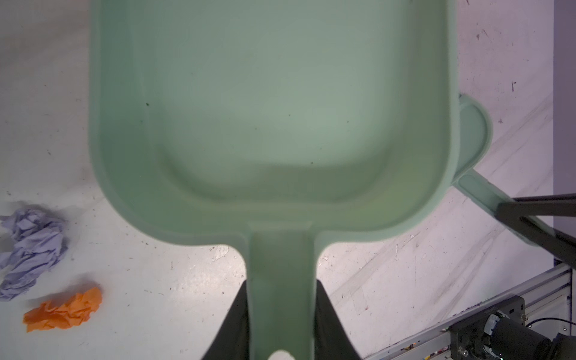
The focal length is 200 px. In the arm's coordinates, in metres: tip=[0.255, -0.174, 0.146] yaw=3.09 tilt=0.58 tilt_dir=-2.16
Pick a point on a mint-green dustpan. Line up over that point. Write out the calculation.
Mint-green dustpan: pixel (271, 109)
Where the gripper would land: (281, 294)
Gap right in the image ≈ -0.003 m
Gap up in the image ≈ 0.082 m
Image right, in the arm's axes = (cos(yaw), sin(yaw)) = (cos(3.09), sin(3.09)) = (-0.999, 0.052)
Image up, in the arm's axes = (-sin(yaw), cos(yaw)) = (-0.052, -0.999)
Move = gap right * image right + gap up * image up = -0.003 * (-0.999, 0.052) + 0.082 * (-0.052, -0.999) = (-0.001, -0.082) m
Goal = tip + move = (0.255, -0.174) + (-0.001, -0.082) = (0.254, -0.256) m
Length of the move = sqrt((-0.001)^2 + (-0.082)^2) = 0.082 m
Already lined up (within 0.02 m)? 0.082 >= 0.02, so no
